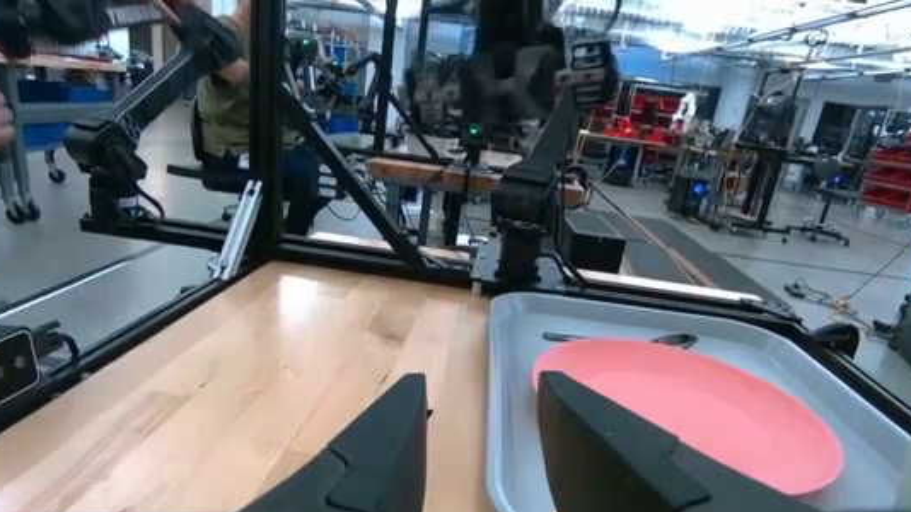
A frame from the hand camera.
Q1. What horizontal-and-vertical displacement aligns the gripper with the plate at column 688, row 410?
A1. Right by 21.1 centimetres and down by 20.2 centimetres

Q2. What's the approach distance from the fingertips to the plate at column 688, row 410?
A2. Roughly 33.5 centimetres

